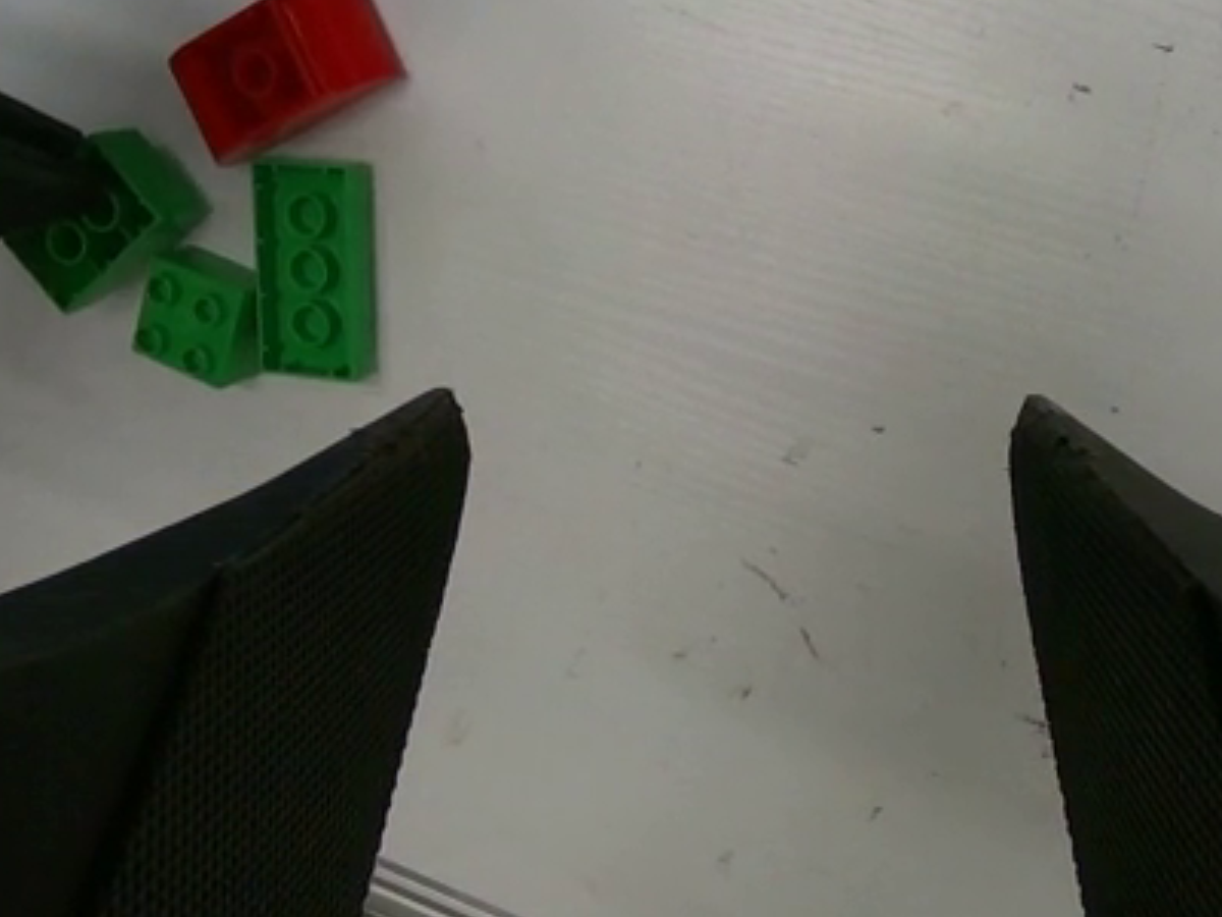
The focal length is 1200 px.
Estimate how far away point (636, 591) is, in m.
0.354
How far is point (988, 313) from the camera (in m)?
0.318
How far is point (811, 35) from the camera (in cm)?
31.5
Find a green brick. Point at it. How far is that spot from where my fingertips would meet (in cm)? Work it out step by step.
Where the fingertips would meet: at (735, 420), depth ≈ 14.9 cm
Green brick: at (313, 206), depth ≈ 34.8 cm
Forward = object depth − fingertip depth = 34.8 − 14.9 = 19.9 cm
Right of the fingertips ≈ -13.2 cm
Down from the fingertips ≈ -4.0 cm
Total distance = √(forward² + right² + down²) = √(19.9² + (-13.2)² + (-4.0)²) = 24.2 cm
